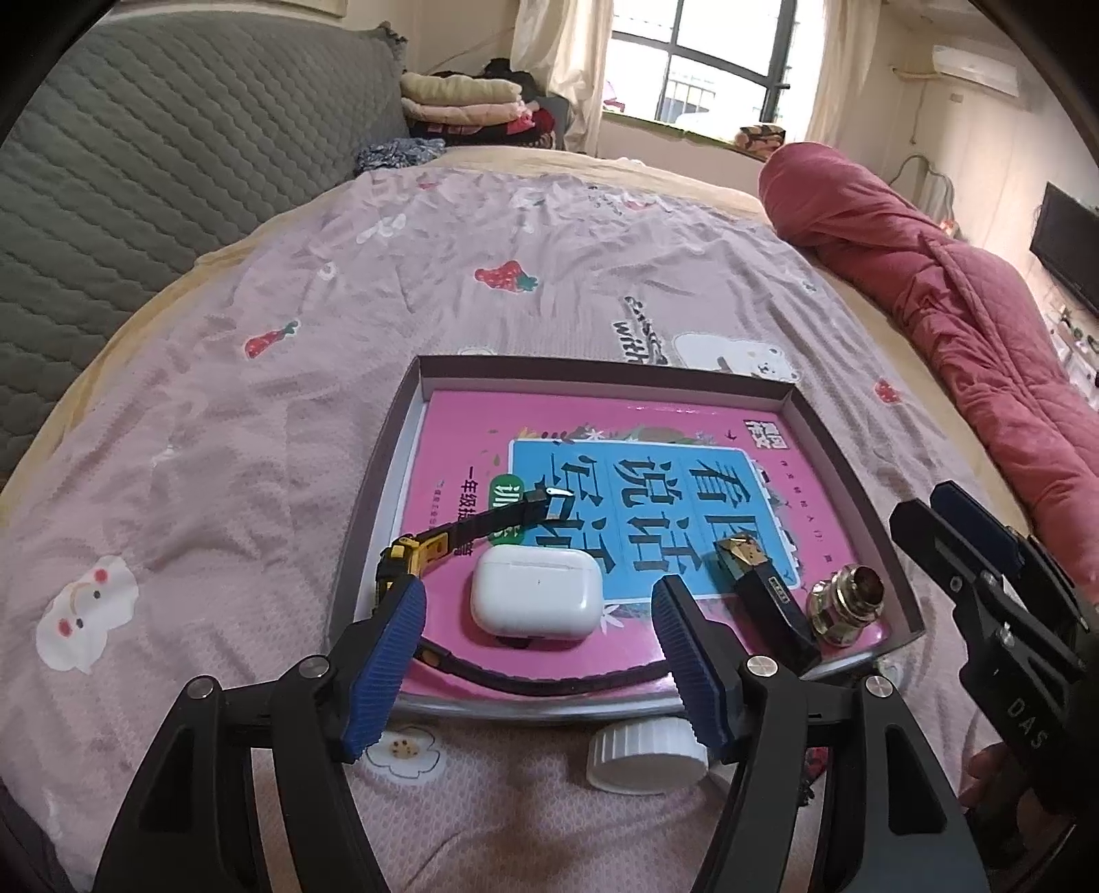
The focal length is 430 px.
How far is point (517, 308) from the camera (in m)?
0.40
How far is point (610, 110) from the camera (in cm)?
193.6
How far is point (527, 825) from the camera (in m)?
0.13
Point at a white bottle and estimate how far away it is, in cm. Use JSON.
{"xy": [646, 753], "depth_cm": 12.7}
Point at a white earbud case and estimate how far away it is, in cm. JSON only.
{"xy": [534, 593], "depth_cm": 17.8}
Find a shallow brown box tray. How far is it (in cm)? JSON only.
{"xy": [385, 447], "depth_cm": 22.7}
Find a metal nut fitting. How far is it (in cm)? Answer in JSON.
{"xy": [847, 602], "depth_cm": 17.2}
